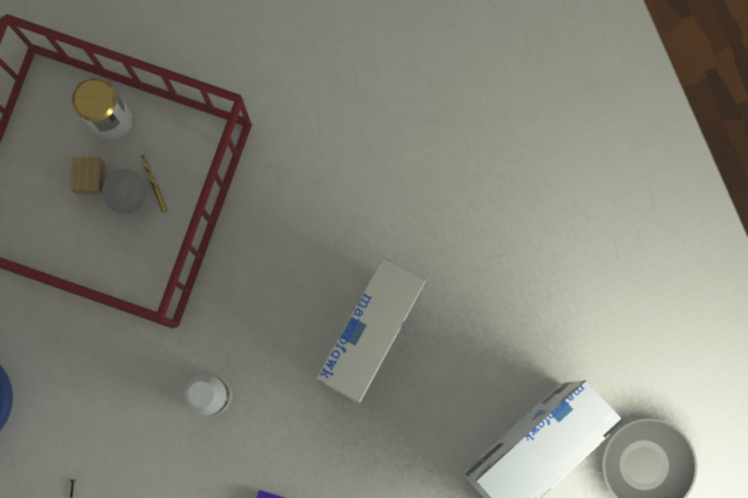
Query: Give the depth of the block @ <87, 175> relative to the camera. Reply in plain English.
Result: The depth is 1.85 metres.
Query: So how far away from us is the box @ <545, 443> in this picture? Reply in plain English.
Result: 1.65 metres or so.
Query: What's the z-distance of the spot at <26, 296> from the camera? Reply in plain English.
Result: I'd estimate 1.87 metres.
Query: Could you estimate how far the can @ <102, 109> is from the camera? Reply in plain English.
Result: It's 1.76 metres away.
Query: Could you check if the spot at <711, 199> is closer to the camera than 1 metre?
Result: No
Query: what depth is the spot at <76, 100> at
Reply in plain English.
Result: Maybe 1.76 metres.
Query: Give me the depth of the spot at <132, 86>. Reply in plain English.
Result: About 1.89 metres from the camera.
Query: distance from camera to the spot at <506, 433>? Reply in plain English.
Result: That's 1.86 metres.
